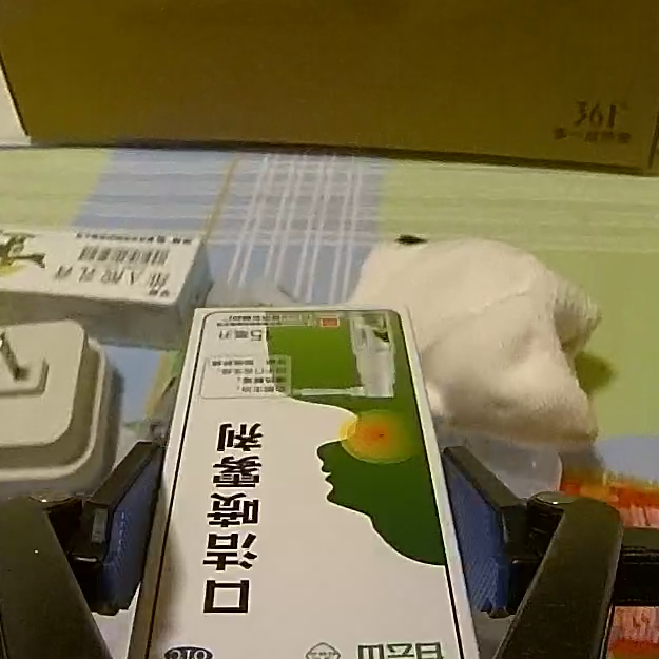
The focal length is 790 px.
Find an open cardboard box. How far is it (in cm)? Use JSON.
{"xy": [336, 19], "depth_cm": 33.2}
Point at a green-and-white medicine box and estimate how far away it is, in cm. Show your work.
Location: (305, 493)
Endpoints: (165, 498), (447, 491)
Size in pixels = √((447 − 165)² + (498 − 491)²) = 282 px
True size ≈ 4.2 cm
Depth = focal length × true size ÷ size in pixels = 790 × 4.2 ÷ 282 = 11.8 cm
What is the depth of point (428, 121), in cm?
36.1
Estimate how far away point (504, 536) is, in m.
0.096
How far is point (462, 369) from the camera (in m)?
0.230
